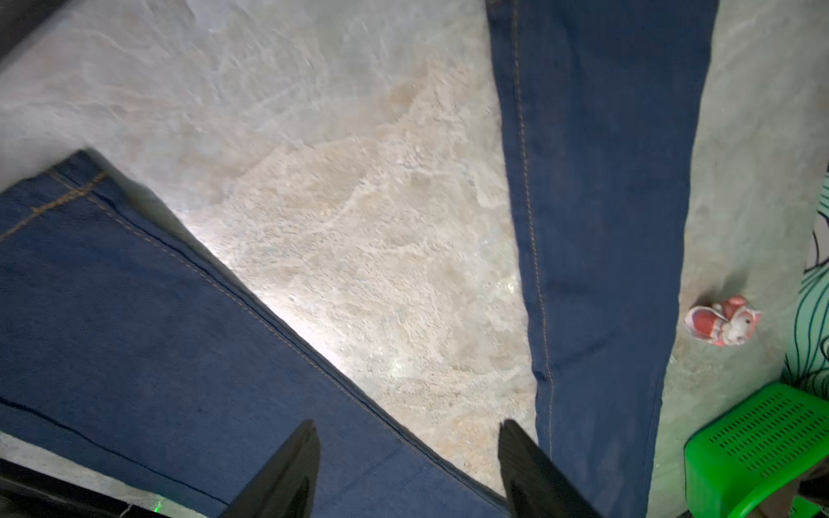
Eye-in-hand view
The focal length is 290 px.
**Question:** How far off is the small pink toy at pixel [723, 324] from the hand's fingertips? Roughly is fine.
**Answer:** Around 16 inches, I'd say.

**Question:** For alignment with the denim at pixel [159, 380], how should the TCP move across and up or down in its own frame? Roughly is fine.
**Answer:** Go 7 inches left and 3 inches down.

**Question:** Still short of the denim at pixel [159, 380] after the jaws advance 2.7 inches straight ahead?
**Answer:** Yes

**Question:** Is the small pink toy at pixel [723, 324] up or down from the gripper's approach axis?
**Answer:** Move down.

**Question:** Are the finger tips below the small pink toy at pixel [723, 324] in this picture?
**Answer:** Yes.

